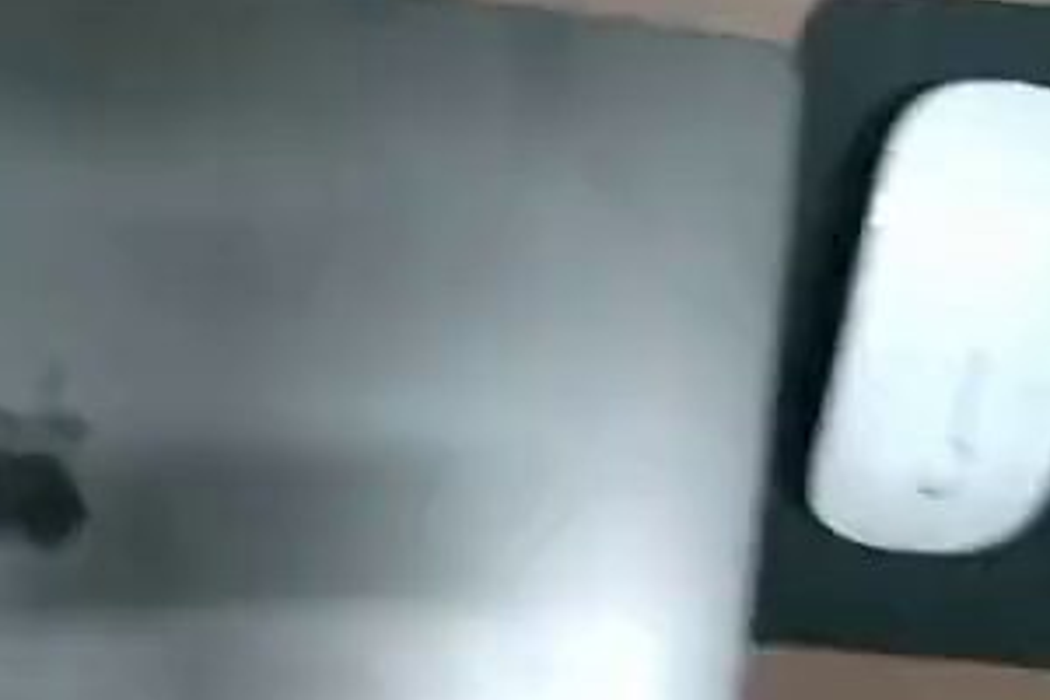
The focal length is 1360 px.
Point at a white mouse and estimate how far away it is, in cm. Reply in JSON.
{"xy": [1002, 215], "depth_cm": 29.3}
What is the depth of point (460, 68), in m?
0.28
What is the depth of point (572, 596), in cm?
27.6
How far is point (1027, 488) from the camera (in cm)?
31.4
